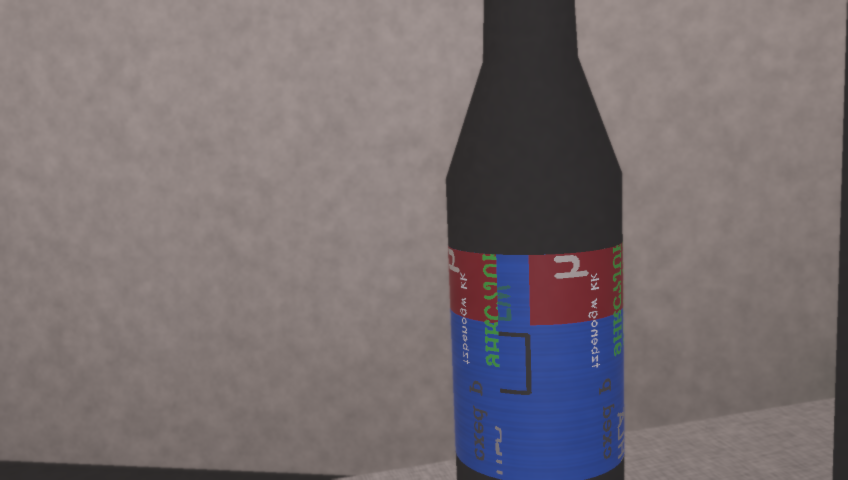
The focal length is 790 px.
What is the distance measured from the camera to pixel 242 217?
8.786 feet

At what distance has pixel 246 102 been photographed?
261.8 cm

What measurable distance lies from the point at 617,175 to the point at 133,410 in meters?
2.906

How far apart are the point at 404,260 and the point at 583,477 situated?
234.0 centimetres

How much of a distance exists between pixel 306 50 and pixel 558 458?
243.9 centimetres

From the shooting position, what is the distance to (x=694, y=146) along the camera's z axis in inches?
93.53

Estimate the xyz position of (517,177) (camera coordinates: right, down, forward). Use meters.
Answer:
(0.029, -0.019, 0.243)

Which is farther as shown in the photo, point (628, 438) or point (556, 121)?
point (628, 438)

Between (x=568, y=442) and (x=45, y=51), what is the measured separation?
2911 mm

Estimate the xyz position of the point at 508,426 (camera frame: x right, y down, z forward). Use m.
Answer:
(0.027, 0.060, 0.256)

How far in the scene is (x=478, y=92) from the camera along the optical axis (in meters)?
0.260

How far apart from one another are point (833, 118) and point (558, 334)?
2378mm

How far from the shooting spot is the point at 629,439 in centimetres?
62.8

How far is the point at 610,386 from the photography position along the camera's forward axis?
0.852ft

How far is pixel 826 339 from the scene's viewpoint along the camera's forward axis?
7.818 ft

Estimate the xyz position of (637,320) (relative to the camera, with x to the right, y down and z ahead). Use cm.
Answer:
(67.2, 25.3, 248.0)

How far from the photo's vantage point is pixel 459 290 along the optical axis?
0.264 m

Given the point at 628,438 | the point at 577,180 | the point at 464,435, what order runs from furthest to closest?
the point at 628,438 > the point at 464,435 > the point at 577,180

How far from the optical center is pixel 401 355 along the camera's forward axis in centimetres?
264.1

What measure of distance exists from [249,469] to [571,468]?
2.741 meters

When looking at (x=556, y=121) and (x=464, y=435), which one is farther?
(x=464, y=435)

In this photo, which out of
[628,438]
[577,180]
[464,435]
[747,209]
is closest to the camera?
[577,180]
